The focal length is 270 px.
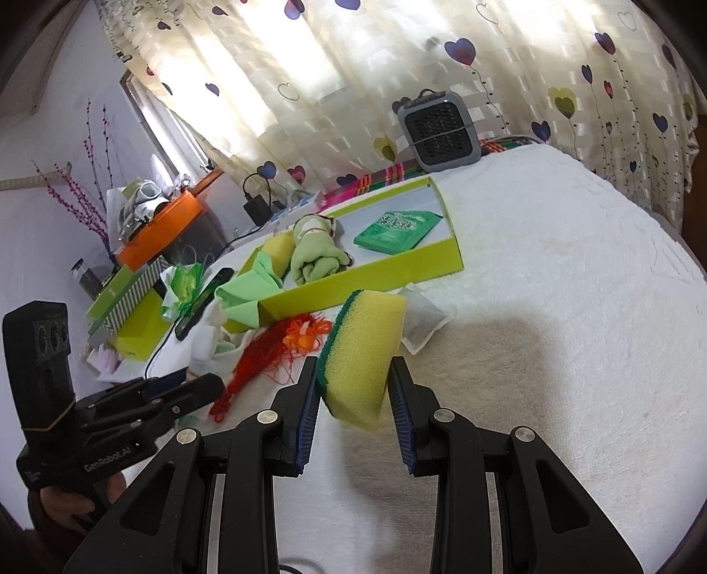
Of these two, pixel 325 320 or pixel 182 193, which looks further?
pixel 182 193

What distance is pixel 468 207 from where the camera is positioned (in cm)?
27.5

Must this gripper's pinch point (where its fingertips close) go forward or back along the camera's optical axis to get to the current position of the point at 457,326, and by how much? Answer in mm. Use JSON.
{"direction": "forward", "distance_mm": 48}

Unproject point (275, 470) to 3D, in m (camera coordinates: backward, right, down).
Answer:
(-0.064, -0.022, 0.050)

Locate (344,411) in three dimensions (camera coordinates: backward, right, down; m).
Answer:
(-0.104, -0.003, 0.047)

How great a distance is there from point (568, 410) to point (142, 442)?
0.709 ft

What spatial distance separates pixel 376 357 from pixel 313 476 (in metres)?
0.10

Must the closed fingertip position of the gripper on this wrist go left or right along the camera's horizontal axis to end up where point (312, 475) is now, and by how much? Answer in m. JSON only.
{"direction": "left", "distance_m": 0.026}

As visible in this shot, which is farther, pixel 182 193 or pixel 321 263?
pixel 182 193

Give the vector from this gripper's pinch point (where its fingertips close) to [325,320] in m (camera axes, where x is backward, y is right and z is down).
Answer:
(-0.110, -0.024, -0.015)

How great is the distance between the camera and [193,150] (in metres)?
0.67

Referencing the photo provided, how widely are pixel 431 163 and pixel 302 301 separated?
32.9 cm

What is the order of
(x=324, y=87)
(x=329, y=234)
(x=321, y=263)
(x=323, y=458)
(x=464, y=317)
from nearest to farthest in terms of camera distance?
(x=323, y=458) < (x=464, y=317) < (x=321, y=263) < (x=329, y=234) < (x=324, y=87)

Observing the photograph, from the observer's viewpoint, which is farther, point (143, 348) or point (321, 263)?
point (143, 348)

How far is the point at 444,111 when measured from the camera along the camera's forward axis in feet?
1.10

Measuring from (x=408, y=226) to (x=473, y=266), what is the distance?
0.294ft

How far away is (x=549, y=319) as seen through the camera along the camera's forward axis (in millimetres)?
141

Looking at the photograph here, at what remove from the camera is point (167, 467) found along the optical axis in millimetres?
50

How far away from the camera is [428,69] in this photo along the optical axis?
0.38 metres

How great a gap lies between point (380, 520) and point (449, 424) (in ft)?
0.28

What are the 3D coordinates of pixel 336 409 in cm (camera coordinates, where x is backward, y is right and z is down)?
(-10.5, -0.6, 4.7)

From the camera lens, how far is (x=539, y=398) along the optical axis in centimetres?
11.2

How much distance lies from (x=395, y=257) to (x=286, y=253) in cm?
18.0

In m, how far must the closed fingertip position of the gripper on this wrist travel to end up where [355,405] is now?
0.03

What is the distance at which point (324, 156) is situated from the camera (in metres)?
0.55

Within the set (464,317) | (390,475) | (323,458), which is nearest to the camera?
(390,475)

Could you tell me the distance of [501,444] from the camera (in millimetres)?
65
